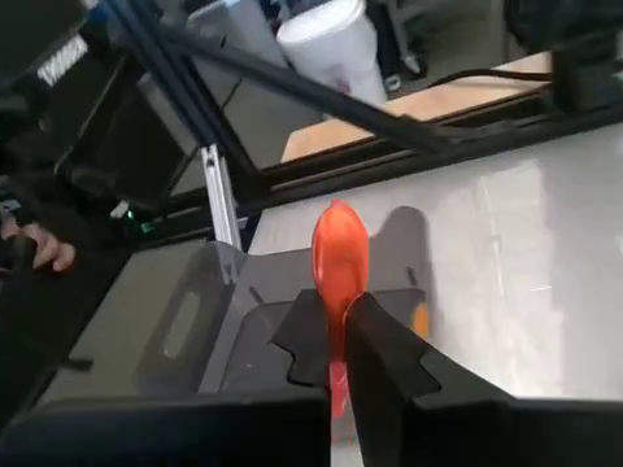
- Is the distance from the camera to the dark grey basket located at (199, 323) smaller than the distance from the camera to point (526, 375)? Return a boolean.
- False
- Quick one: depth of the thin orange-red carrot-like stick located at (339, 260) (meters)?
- Roughly 0.097 m
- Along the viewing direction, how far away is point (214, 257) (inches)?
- Roughly 15.9 in
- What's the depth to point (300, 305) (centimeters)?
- Roughly 9.4 cm
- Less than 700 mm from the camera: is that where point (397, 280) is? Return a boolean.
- True
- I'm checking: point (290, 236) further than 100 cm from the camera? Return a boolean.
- False
